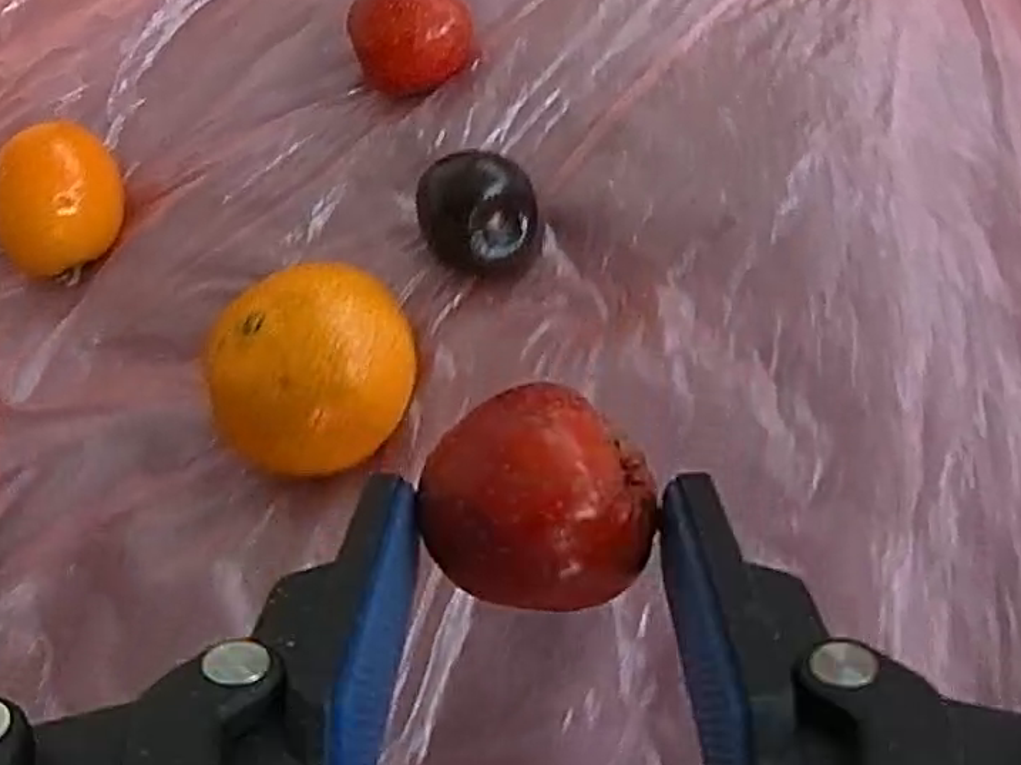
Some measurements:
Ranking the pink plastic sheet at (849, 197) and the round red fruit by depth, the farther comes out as the pink plastic sheet.
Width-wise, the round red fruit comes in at 3.3 centimetres.
